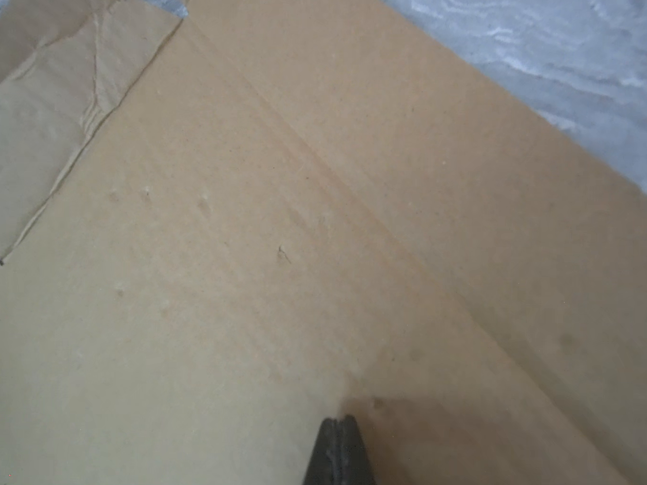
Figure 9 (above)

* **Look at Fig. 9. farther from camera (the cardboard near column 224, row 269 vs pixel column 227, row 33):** pixel column 227, row 33
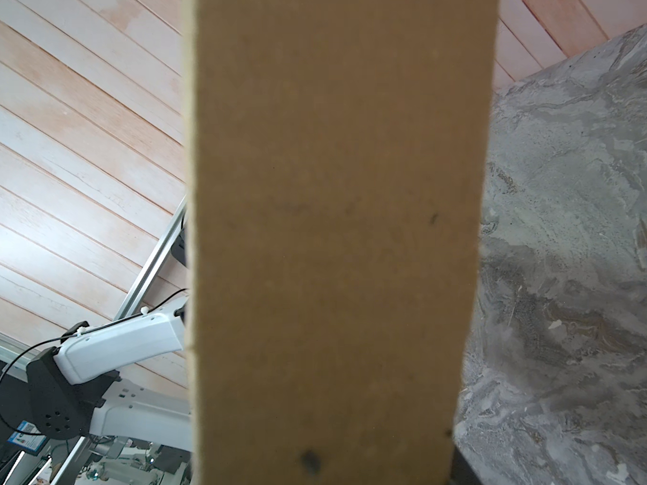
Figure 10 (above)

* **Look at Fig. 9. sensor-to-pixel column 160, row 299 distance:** 13.2 cm
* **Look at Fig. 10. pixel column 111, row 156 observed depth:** 72.9 cm
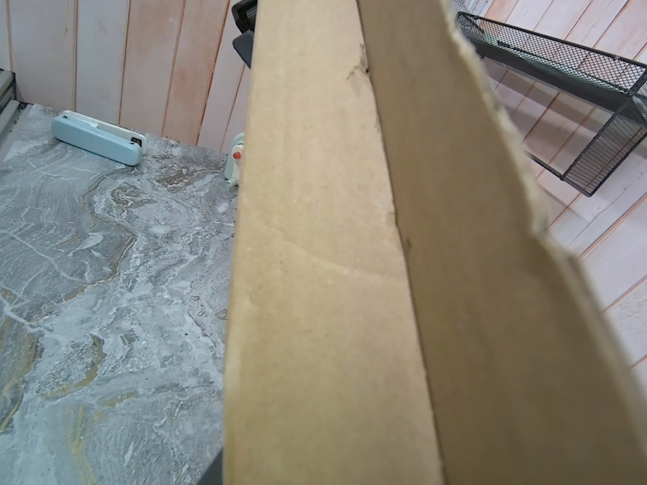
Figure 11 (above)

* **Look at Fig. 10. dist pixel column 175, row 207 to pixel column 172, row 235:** 6.2 cm
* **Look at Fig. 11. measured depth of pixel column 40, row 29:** 51.3 cm
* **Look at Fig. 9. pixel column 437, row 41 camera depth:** 10.9 cm
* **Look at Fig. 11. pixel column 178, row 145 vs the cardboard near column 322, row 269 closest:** the cardboard near column 322, row 269
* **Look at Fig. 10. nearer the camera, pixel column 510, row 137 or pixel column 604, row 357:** pixel column 604, row 357
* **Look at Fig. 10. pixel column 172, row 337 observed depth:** 43.2 cm
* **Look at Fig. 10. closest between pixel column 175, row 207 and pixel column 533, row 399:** pixel column 533, row 399
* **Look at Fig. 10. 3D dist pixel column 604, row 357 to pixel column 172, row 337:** 46.5 cm
